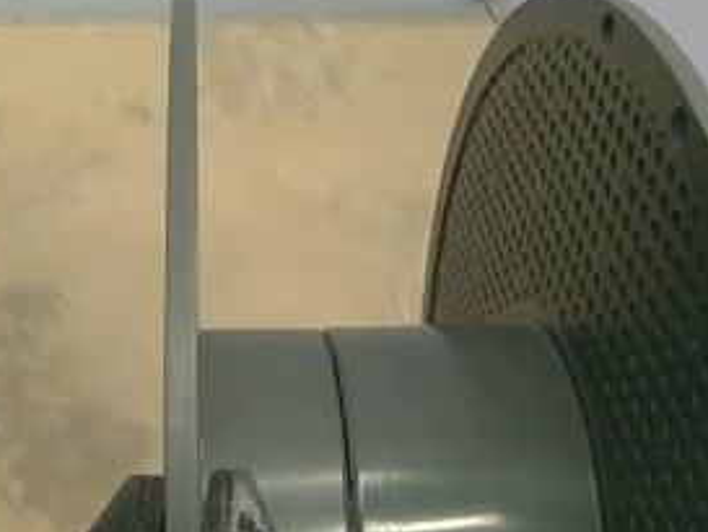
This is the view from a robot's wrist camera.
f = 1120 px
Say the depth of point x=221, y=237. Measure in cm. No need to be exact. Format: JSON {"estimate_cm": 67}
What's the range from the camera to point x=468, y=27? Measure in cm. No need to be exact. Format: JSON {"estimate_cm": 94}
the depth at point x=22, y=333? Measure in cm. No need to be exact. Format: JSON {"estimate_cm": 55}
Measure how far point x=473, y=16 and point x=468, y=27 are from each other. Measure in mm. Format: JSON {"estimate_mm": 17}
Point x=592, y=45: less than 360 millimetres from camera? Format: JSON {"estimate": true}
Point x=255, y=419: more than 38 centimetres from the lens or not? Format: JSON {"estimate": false}
